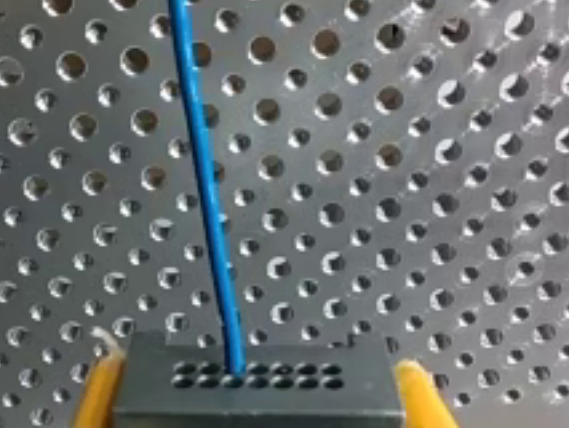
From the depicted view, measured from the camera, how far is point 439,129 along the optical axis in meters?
0.268

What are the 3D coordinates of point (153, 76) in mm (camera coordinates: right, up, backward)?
(-41, 43, -253)

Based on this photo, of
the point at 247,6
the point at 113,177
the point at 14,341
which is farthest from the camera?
the point at 14,341

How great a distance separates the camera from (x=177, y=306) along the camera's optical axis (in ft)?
0.958

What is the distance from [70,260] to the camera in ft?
0.921

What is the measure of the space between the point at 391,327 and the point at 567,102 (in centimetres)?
10.0

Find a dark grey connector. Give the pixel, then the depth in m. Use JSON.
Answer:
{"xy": [255, 413], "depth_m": 0.113}

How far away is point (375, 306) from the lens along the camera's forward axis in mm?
297

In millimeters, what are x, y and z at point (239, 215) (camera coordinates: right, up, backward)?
(-16, 0, -277)

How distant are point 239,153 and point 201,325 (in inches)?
2.75

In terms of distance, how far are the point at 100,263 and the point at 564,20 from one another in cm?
17.1

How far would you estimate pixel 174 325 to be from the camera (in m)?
0.299

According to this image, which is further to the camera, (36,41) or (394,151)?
(394,151)

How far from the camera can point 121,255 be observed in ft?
0.921

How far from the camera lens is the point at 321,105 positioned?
266mm

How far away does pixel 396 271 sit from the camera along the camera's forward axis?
29.1cm

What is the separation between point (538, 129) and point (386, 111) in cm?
5.1

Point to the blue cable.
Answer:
[201, 151]

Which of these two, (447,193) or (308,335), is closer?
(447,193)
